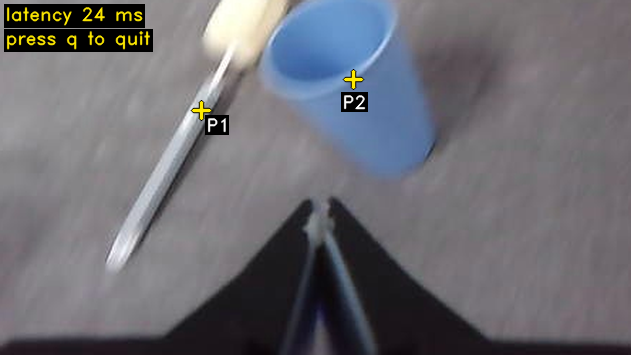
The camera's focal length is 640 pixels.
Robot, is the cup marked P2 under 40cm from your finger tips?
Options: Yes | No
Yes
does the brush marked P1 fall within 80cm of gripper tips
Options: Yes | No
Yes
